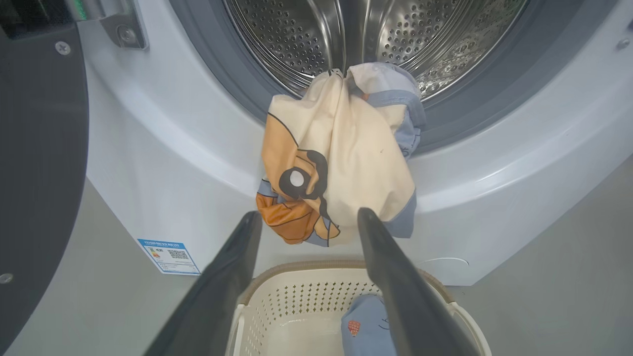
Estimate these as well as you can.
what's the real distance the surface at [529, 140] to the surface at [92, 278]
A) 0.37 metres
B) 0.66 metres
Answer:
B)
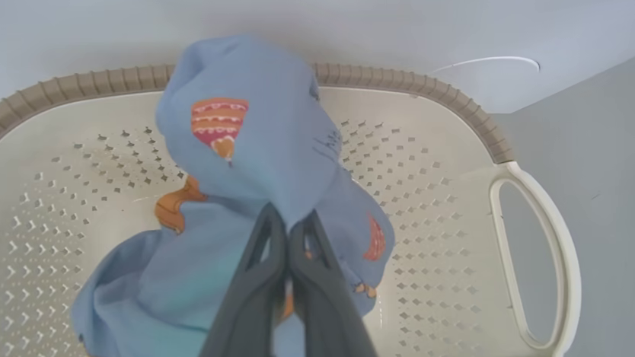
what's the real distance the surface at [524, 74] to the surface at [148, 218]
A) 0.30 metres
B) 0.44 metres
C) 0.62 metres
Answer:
A)
